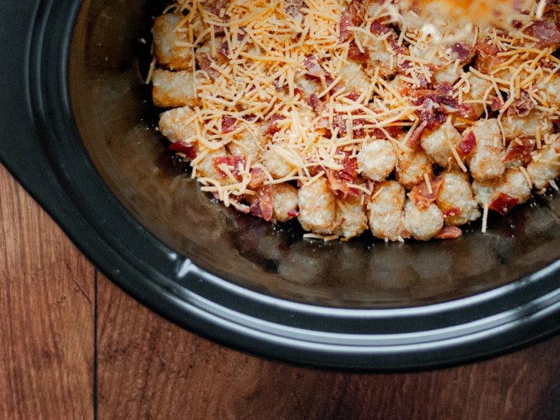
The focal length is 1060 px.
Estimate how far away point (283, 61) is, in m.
0.595
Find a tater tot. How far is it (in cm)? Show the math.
Location: (503, 189)
Endpoints: (475, 197), (529, 183)
Span in the image = sqrt((529 - 475)^2 + (197 - 183)^2) = 56 px
Real span: about 3.1 cm
Distance from the camera = focal length * real span / span in the image = 1060 * 3.1 / 56 = 58.7 cm
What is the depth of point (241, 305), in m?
0.521
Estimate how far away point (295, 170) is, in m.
0.588
